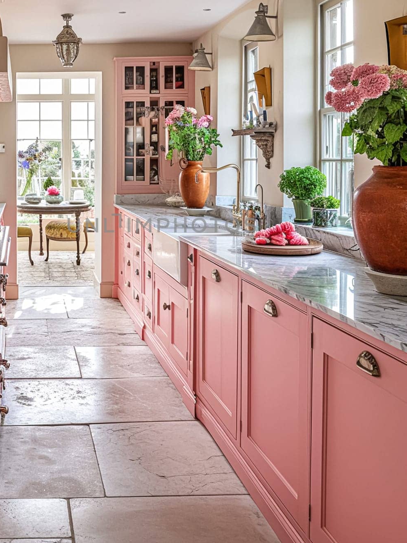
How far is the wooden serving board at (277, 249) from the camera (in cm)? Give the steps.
Endpoints: (242, 248), (323, 247)
Real size: about 38.5 cm
Apparent size = sqrt((323 - 242)^2 + (248 - 247)^2) = 81 px
Focal length: about 620 px
Depth = focal length * real size / apparent size = 620 * 38.5 / 81 = 294.7 cm
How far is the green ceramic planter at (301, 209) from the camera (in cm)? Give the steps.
Endpoints: (301, 199), (301, 223)
Real size: about 13.9 cm
Apparent size = 223 - 199 = 24 px
Depth = focal length * real size / apparent size = 620 * 13.9 / 24 = 359.1 cm
